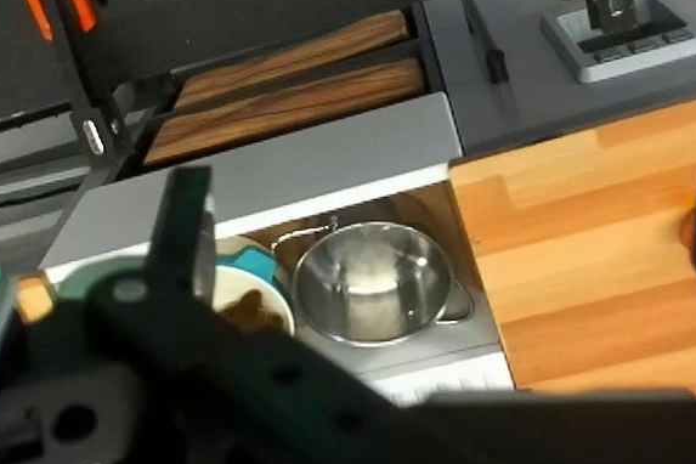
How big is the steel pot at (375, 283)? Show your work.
True size ≈ 13.4 cm
Edge pixels: (294, 306), (449, 261)
Apparent size = sqrt((449 - 294)^2 + (306 - 261)^2) = 161 px
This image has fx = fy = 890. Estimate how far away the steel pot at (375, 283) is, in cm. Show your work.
Distance from the camera = focal length * true size / apparent size = 890 * 13.4 / 161 = 74.1 cm
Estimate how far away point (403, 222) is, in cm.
71.8
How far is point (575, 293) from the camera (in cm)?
68.8
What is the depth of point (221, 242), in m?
0.742
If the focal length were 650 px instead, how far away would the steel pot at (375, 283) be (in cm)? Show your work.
Distance from the camera = focal length * true size / apparent size = 650 * 13.4 / 161 = 54.1 cm
